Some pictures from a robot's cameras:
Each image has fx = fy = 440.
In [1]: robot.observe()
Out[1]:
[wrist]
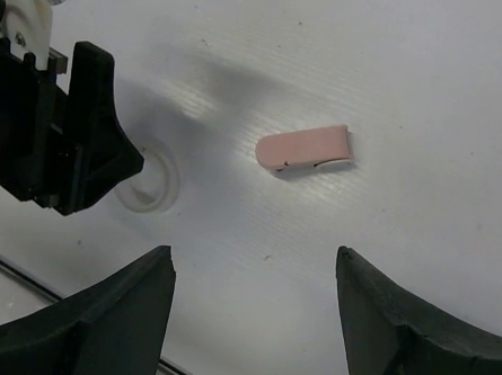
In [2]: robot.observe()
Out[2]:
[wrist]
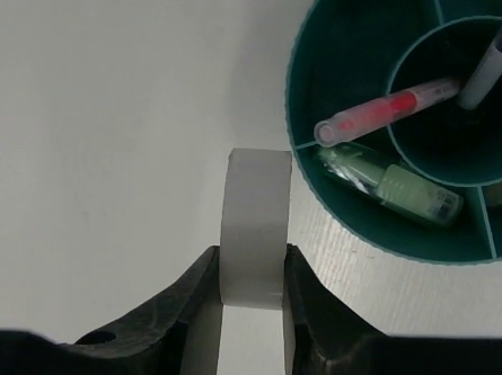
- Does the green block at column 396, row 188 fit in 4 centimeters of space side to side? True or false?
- True.
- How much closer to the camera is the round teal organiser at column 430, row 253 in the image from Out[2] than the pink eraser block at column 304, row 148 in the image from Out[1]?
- 8.7 centimeters.
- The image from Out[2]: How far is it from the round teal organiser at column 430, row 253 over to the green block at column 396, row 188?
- About 3.9 centimeters.
